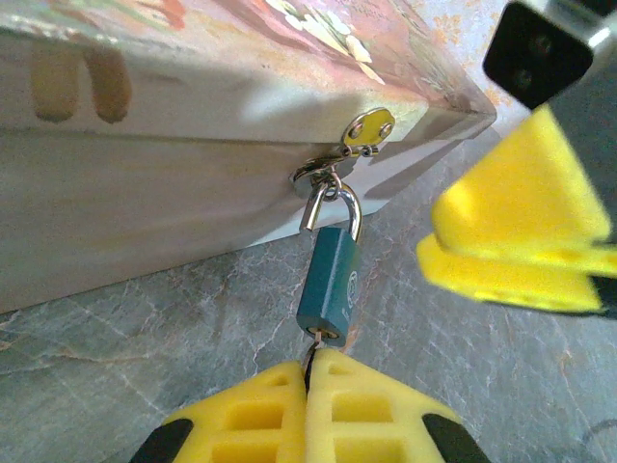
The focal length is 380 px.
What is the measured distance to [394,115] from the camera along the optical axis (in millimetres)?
107

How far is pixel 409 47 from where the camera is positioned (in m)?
0.146

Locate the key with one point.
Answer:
[313,349]

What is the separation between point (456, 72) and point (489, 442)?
17.6cm

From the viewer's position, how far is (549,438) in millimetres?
213

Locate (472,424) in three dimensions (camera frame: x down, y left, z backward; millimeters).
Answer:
(93, -82, -181)

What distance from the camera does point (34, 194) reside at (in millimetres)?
63

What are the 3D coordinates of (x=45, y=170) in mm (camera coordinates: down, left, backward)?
(-10, 41, -60)

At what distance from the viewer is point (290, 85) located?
0.071 metres

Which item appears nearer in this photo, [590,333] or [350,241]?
[350,241]

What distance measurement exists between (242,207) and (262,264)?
4.7 centimetres

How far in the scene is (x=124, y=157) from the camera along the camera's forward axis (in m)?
0.066

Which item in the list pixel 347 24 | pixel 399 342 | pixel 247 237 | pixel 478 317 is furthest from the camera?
pixel 478 317

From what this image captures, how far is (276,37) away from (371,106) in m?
0.031

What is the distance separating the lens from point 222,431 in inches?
2.43

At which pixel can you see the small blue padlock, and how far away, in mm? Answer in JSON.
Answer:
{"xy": [330, 280], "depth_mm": 91}

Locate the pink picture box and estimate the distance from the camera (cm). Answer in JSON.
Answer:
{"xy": [193, 125], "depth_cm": 6.6}

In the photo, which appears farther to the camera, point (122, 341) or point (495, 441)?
point (495, 441)

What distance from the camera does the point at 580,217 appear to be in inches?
3.16
